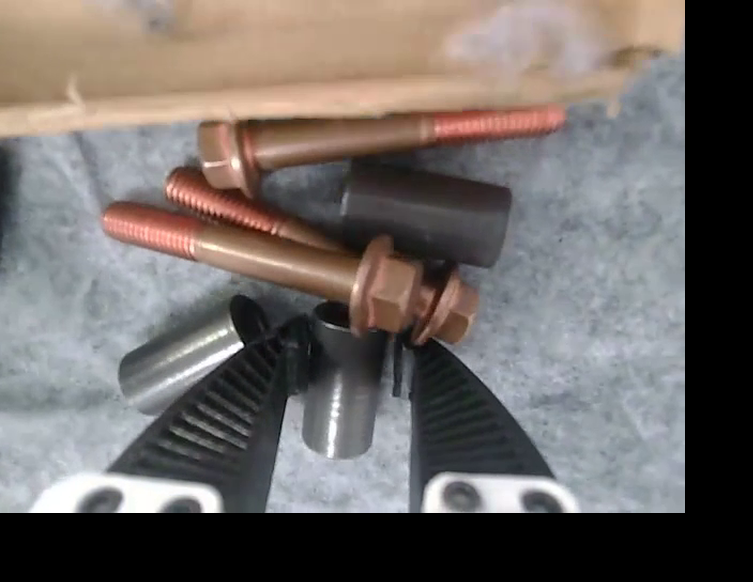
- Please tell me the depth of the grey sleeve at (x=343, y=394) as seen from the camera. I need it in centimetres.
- 11.1 cm
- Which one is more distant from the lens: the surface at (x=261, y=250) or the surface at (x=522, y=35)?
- the surface at (x=261, y=250)
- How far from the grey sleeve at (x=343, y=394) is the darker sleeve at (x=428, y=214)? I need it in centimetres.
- 4.6 cm
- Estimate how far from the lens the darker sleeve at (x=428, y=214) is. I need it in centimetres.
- 9.7 cm
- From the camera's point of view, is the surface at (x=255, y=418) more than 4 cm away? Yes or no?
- yes
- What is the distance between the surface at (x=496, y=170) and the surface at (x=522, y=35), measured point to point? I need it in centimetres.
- 4.7 cm
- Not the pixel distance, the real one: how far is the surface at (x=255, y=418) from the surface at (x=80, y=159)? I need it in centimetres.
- 7.6 cm
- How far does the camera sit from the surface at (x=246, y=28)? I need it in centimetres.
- 10.3 cm
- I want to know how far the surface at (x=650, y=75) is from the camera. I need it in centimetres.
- 9.9 cm
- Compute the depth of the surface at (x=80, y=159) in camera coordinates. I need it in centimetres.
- 11.6 cm
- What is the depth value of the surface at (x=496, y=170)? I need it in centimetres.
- 10.8 cm
